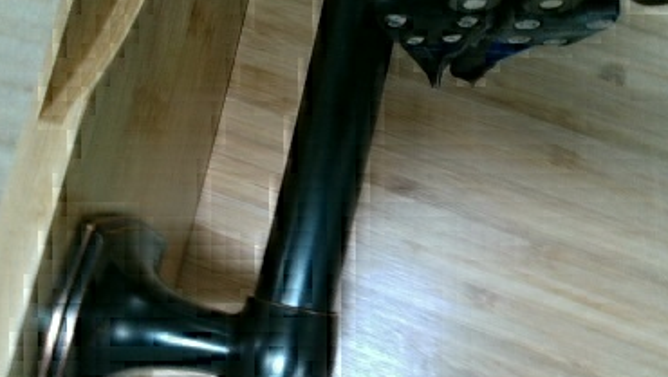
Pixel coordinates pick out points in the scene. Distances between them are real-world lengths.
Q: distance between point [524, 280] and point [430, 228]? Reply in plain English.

The straight-line distance between point [524, 280] and point [430, 228] is 3.8 centimetres.

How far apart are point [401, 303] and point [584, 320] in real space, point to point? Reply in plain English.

The segment joining point [401, 303] and point [584, 320] has a length of 6.4 centimetres.

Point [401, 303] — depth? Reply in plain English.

From where the picture was taken, point [401, 303] is about 20.0 centimetres away.

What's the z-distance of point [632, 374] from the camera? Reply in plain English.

The range from the camera to point [632, 374] is 19.2 centimetres.

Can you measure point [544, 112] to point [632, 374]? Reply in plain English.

The estimated distance from point [632, 374] to point [544, 112] is 9.6 centimetres.

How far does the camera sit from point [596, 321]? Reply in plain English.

The camera is separated from point [596, 321] by 19.5 centimetres.

